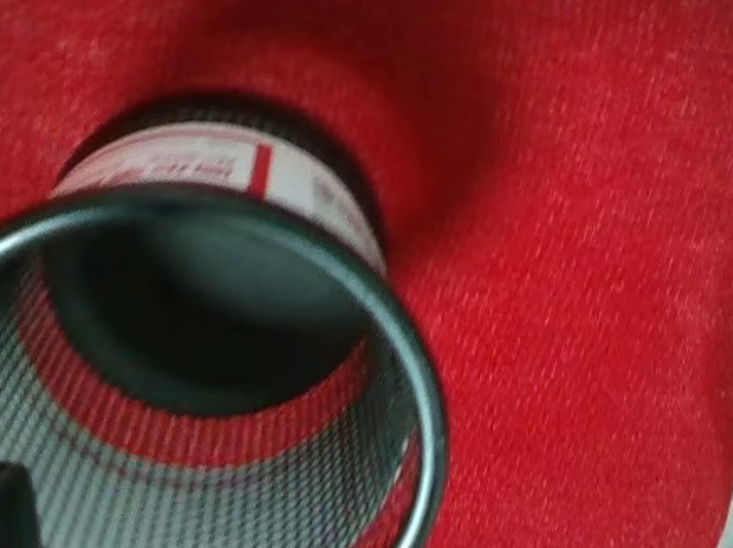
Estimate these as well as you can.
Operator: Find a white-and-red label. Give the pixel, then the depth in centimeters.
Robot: <195, 170>, 17.0 centimeters
